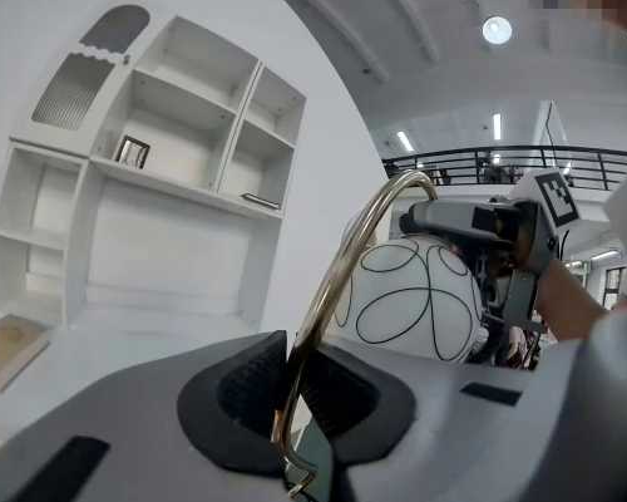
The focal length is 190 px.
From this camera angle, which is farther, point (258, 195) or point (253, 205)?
point (258, 195)

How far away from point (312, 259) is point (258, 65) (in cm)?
111.6

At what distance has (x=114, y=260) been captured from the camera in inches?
19.60

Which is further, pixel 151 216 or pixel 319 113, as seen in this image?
pixel 319 113

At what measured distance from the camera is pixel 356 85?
4.11 m

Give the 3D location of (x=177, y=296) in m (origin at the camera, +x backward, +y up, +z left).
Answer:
(-0.691, -0.209, 0.584)

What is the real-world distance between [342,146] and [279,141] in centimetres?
87.6

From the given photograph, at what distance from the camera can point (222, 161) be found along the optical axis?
21.71 inches

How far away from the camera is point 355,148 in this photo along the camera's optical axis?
1533 millimetres

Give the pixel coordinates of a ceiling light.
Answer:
[498,29]

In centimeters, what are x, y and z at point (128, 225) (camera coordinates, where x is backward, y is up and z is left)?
(-52.6, 9.1, 70.9)

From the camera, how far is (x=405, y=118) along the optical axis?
469.3cm

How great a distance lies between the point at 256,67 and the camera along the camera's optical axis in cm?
55.6

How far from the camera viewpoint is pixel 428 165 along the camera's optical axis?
13.209 ft

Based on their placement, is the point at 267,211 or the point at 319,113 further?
the point at 319,113

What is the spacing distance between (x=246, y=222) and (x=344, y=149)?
1.03m

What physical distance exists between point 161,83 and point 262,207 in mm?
573

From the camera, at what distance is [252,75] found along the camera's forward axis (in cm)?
55.6
